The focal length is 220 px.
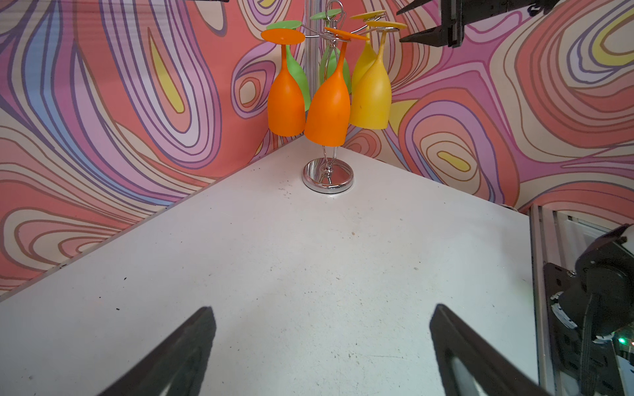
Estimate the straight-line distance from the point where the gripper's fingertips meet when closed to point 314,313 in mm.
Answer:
290

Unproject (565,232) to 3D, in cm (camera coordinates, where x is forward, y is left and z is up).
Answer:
(50.7, -56.4, -8.2)

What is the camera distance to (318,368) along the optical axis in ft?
0.984

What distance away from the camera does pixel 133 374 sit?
0.199 feet

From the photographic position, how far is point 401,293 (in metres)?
0.385

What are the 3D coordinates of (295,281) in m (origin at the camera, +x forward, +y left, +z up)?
(0.395, 0.042, -0.145)

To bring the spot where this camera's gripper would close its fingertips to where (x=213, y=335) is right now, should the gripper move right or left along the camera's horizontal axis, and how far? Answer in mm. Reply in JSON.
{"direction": "left", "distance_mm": 46}

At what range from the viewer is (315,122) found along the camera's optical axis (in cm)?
41.4

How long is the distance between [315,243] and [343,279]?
0.303 ft

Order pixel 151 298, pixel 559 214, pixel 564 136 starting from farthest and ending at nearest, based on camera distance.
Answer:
1. pixel 559 214
2. pixel 564 136
3. pixel 151 298

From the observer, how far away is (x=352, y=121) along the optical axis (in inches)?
18.17

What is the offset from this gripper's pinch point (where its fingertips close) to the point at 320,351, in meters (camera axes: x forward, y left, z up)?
(0.221, -0.003, -0.158)

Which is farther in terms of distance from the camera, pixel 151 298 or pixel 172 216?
pixel 172 216

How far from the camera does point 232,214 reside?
1.686ft

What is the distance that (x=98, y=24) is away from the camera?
36.8 cm

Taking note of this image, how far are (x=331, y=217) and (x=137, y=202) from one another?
0.441 metres

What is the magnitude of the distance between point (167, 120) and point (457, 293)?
672 mm

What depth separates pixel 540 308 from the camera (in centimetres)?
36.8

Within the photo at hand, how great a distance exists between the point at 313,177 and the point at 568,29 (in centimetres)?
58.1

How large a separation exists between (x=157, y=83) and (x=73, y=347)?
443 mm

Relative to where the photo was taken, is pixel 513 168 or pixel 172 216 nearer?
pixel 172 216

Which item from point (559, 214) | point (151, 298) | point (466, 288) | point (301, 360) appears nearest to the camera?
point (301, 360)

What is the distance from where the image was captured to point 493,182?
612 mm

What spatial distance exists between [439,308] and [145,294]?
1.482 ft

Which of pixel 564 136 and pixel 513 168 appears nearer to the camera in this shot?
pixel 564 136

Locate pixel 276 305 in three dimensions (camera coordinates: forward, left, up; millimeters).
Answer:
(362, 70, -170)

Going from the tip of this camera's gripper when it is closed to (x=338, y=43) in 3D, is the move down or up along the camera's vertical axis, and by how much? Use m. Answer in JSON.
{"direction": "up", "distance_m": 0.348}
